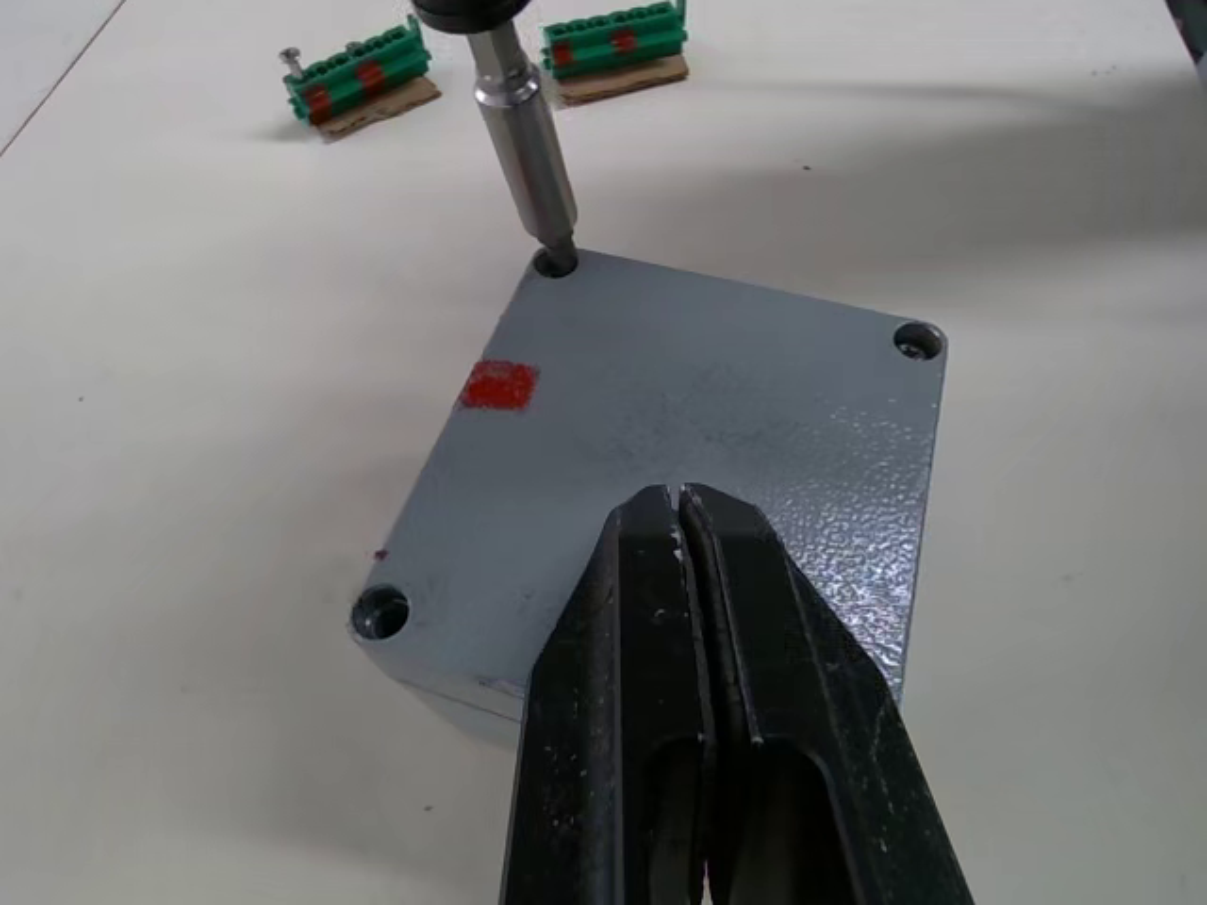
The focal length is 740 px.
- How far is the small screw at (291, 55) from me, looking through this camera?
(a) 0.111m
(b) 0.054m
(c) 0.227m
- c
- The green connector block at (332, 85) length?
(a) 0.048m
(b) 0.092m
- a
